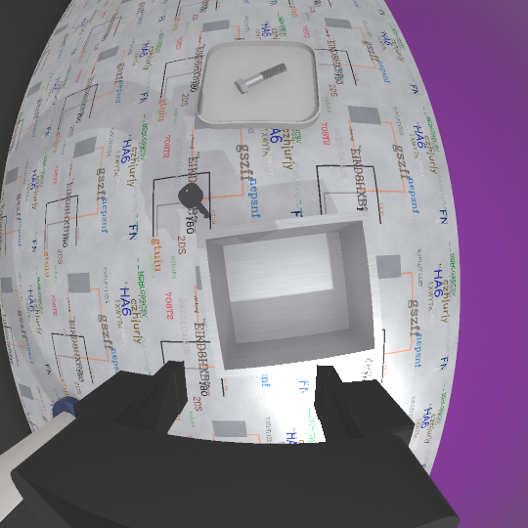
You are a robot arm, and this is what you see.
Gripper needs to go left or right to reach the key @ [193, 198]? Answer: left
Tell the distance of the fingers tips to the bin @ [290, 293]. (Unit: inches) Leave out the unit. Answer: 6.4
the move, not forward, that aims the claw at the tray @ [265, 98], in inches? Answer: 0.2 to the right, 10.3 up
Operator check: the spot at [395, 341] left or right of TCP? Answer: right
How far must I translate sideways so my jaws align with the spot at [275, 125], in inches? Answer: 0.6 to the right
The bolt @ [259, 78] within 20 inches of the fingers' ends? (yes/no) Answer: yes
Relative to the gripper, how far over to the left or right is the spot at [204, 193], in inches? Answer: 2.5 to the left
Up or down, and how much, to bring the fingers in line with the key @ [193, 198] in the wrist camera picture, in inches? Answer: 5.2 up
